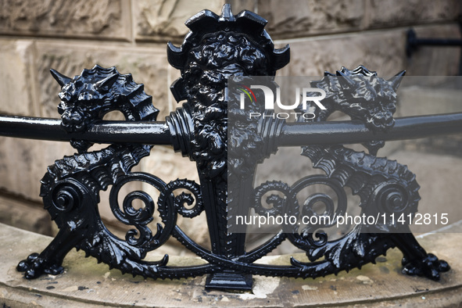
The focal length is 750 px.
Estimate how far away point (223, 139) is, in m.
1.24
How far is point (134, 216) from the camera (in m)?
1.32
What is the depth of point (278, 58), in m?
1.27
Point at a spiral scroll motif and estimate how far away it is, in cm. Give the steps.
Position in the image: (143, 212)
Endpoints: (126, 176), (159, 245)
Size in the image = sqrt((159 - 126)**2 + (245 - 176)**2) = 76 px
Real size ~ 13.5 cm
Distance = focal length * real size / size in the image = 750 * 13.5 / 76 = 133.2 cm
